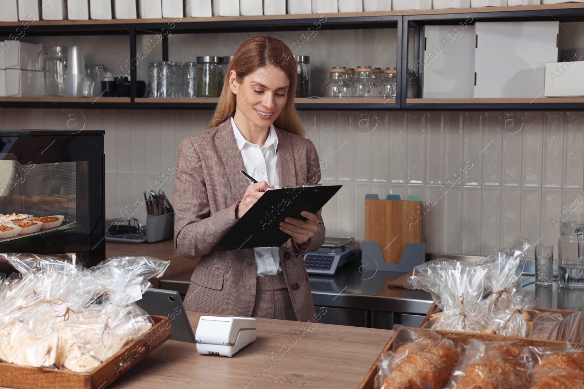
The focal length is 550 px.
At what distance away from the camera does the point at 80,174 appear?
1631mm

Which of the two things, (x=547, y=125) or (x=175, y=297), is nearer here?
(x=175, y=297)

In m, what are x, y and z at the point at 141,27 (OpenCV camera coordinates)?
(-0.72, -0.80, 2.65)

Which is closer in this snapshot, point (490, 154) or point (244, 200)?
point (244, 200)

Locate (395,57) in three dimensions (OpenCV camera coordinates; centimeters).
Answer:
(49, -65, 261)

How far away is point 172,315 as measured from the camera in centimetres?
112

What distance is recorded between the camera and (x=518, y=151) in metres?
2.48

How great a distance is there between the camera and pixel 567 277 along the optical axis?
2.19 meters

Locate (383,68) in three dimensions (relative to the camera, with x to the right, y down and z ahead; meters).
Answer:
(0.43, -0.60, 2.62)

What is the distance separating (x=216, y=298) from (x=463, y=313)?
2.48ft

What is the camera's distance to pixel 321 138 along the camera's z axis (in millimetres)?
2766

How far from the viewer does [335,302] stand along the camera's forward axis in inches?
84.6

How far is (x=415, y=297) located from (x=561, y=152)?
973mm

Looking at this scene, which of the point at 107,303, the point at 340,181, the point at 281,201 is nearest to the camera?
the point at 107,303

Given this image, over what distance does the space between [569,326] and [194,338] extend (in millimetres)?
719

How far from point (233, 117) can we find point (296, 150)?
0.22 metres

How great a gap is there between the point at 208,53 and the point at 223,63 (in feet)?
1.06

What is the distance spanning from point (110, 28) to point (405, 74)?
56.2 inches

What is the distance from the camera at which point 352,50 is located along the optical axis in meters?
2.66

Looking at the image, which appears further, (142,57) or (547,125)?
(142,57)

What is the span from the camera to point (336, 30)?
105 inches

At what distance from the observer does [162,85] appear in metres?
2.68

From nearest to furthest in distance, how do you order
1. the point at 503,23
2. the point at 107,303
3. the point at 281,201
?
the point at 107,303 < the point at 281,201 < the point at 503,23
